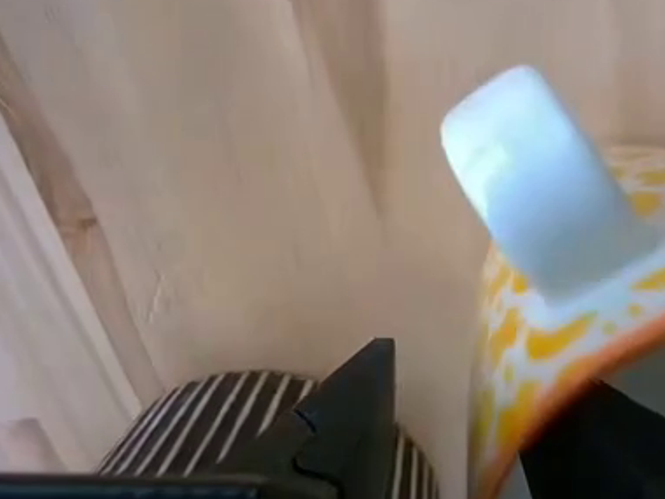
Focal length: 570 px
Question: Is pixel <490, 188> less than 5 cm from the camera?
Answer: No.

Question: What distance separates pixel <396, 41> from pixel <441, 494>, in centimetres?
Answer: Approx. 16.3 cm.

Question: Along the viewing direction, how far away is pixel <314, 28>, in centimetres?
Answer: Approx. 15.7 cm.

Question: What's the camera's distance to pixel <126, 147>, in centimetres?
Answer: Approx. 18.1 cm.

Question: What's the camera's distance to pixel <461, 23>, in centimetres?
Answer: Approx. 14.8 cm.

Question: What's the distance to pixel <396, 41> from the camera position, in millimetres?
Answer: Approx. 154 mm.

